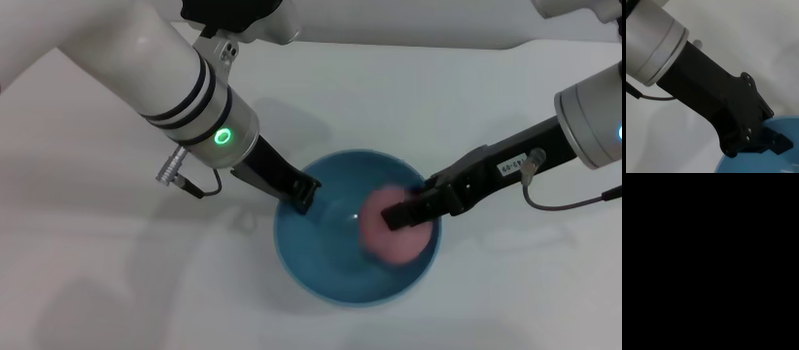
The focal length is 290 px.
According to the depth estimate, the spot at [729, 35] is 50.7 centimeters from the camera.
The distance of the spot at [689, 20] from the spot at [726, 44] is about 13.1 centimeters.
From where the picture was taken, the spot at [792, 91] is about 38.6 centimeters away.
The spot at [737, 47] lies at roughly 48.3 centimeters from the camera.
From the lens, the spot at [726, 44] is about 49.9 centimeters away.
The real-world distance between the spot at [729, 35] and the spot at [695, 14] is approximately 11.9 centimeters.
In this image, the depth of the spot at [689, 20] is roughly 59.1 centimeters.
